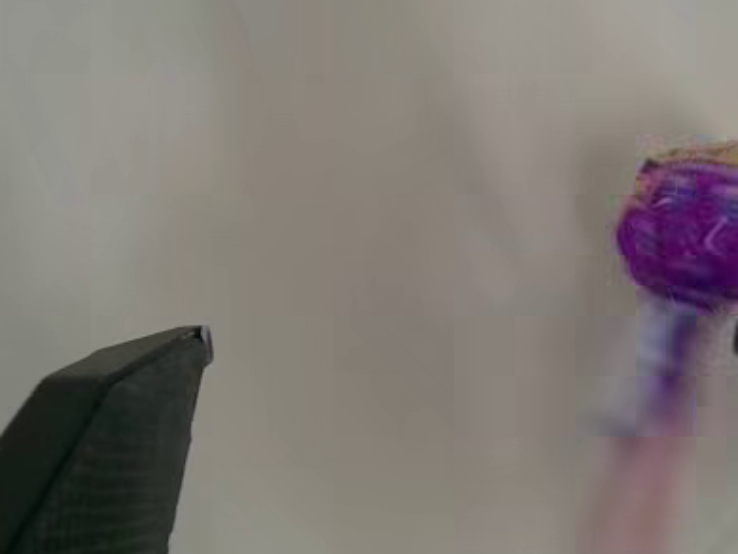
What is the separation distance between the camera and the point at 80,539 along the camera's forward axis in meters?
0.069

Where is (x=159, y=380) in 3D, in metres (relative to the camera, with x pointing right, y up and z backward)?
(-0.024, -0.012, -0.089)

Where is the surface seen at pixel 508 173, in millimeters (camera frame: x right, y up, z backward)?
(26, 20, -140)

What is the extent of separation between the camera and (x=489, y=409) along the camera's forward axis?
12.7 centimetres

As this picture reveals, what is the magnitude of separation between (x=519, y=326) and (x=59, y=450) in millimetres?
83

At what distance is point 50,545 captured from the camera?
0.212ft

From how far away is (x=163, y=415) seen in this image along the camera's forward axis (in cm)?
8.9

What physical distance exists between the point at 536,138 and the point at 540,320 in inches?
1.38

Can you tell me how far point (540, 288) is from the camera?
132 mm

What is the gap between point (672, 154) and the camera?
4.68 inches

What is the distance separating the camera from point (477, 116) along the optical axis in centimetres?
14.4

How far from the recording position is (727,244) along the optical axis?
103mm

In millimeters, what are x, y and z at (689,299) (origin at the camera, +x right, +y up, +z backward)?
(49, -3, -110)

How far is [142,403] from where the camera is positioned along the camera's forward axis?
0.273 ft
